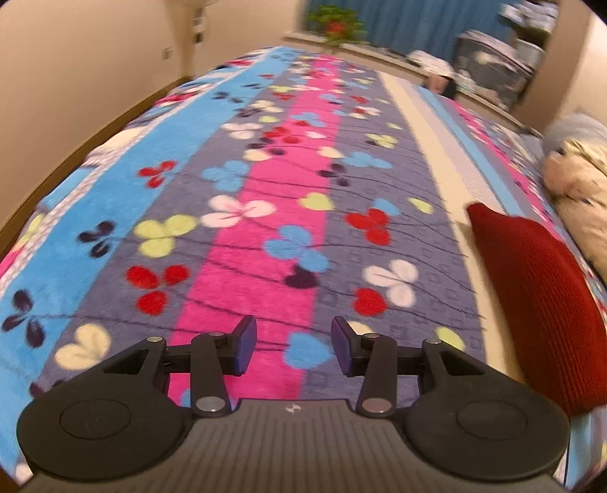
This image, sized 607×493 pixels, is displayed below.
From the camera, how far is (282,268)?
282mm

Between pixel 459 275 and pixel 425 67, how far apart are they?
2.00 m

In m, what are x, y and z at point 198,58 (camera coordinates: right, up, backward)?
(-0.671, 1.363, -1.542)

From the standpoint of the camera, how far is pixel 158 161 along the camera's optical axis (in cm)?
36.0

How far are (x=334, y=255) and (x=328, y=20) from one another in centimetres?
207.7

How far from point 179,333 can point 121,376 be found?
0.16 meters

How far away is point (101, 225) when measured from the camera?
26.6 centimetres

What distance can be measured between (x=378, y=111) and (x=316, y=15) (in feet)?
5.09

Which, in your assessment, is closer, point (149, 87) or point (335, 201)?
point (335, 201)

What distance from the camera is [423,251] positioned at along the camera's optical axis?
0.35 metres

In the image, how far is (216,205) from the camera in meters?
0.32

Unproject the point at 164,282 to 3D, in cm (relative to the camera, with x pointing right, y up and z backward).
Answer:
(-12.0, -2.7, -24.1)

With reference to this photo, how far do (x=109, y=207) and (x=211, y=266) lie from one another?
161mm

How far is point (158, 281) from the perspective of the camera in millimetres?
239

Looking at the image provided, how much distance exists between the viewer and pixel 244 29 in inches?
57.41

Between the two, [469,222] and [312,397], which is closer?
[312,397]

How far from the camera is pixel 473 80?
5.018 ft

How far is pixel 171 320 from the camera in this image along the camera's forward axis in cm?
21.9

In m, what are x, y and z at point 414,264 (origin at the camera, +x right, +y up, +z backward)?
(0.147, -0.014, -0.326)

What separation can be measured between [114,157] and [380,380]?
44.7 cm

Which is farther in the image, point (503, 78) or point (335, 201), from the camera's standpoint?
point (503, 78)

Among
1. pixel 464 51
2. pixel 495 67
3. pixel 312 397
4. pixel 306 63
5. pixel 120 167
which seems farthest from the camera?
pixel 464 51

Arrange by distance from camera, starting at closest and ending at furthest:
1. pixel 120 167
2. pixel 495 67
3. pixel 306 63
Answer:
pixel 120 167, pixel 306 63, pixel 495 67
